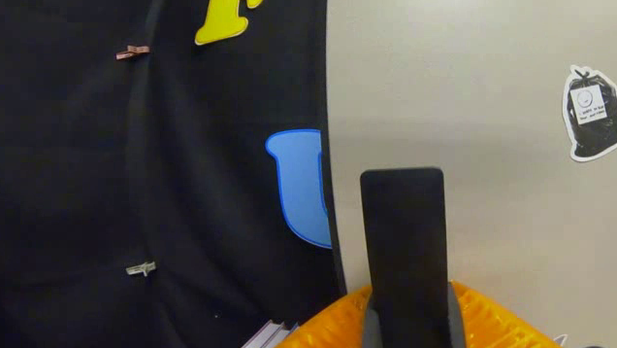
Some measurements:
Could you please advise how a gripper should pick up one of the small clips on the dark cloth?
Please grip the small clip gently by its sides and lift it slowly so that it doesn't drag the cloth along.
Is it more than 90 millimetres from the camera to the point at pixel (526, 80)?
Yes
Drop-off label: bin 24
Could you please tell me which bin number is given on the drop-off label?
The drop-off label gives bin 24.
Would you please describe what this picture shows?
The picture shows black fabric with small clips and yellow and blue letter-like shapes, next to a pale surface with a dark sticker, with a black and orange gripper at the bottom.
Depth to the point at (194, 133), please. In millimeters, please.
777 millimetres
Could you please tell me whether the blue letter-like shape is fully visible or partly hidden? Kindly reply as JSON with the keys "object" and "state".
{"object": "blue letter-like shape", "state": "partly hidden"}
